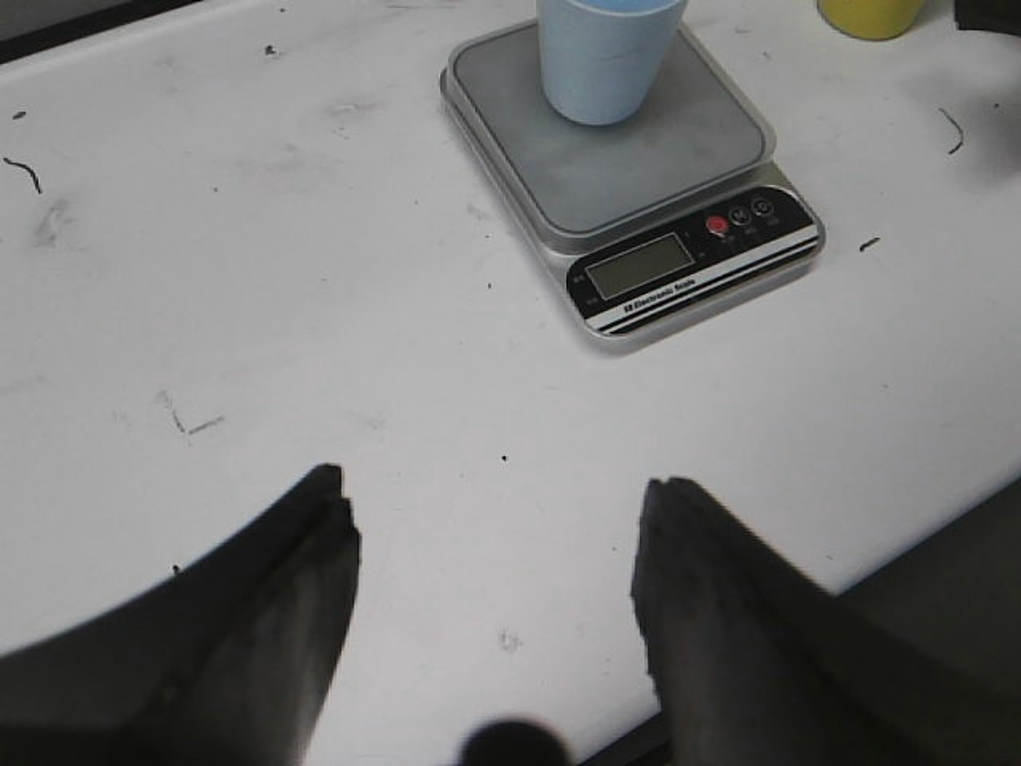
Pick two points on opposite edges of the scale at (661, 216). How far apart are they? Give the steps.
Actual size ~ 14.7 cm
Edges: (521, 227), (740, 92)
Apparent size = sqrt((740 - 521)**2 + (227 - 92)**2) = 257 px
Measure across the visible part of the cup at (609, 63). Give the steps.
Actual size ~ 5.9 cm
Edges: (541, 63), (661, 63)
Apparent size = 661 - 541 = 120 px
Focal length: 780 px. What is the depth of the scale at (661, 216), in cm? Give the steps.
Distance = focal length * actual size / apparent size = 780 * 14.7 / 257 = 44.6 cm
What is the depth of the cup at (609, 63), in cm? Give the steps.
Distance = focal length * actual size / apparent size = 780 * 5.9 / 120 = 38.4 cm
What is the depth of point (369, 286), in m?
0.413
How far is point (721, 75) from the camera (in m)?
0.443
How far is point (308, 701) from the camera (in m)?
0.100
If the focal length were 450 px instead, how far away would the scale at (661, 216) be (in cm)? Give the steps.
Distance = focal length * actual size / apparent size = 450 * 14.7 / 257 = 25.7 cm
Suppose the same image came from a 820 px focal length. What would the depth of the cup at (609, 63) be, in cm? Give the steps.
Distance = focal length * actual size / apparent size = 820 * 5.9 / 120 = 40.3 cm
